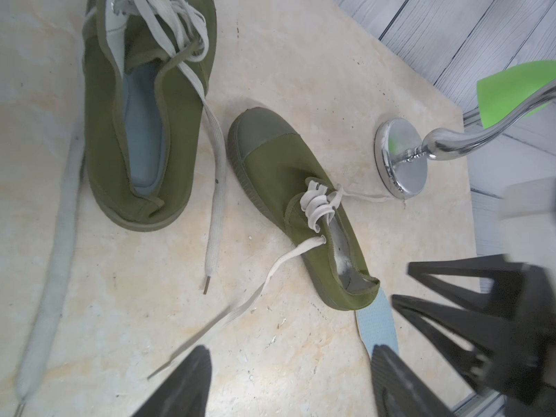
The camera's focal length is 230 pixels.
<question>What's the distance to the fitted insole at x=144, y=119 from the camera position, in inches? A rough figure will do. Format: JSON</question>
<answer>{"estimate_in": 7}</answer>
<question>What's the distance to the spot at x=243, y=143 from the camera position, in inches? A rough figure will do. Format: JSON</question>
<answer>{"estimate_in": 10}</answer>
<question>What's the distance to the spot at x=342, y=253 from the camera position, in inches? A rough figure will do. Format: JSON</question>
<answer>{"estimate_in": 11}</answer>
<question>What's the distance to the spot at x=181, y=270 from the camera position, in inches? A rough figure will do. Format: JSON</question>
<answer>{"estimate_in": 9}</answer>
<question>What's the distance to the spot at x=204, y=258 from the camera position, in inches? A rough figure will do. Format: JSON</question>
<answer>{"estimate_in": 9}</answer>
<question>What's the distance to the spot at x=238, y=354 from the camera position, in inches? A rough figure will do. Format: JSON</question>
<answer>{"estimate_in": 9}</answer>
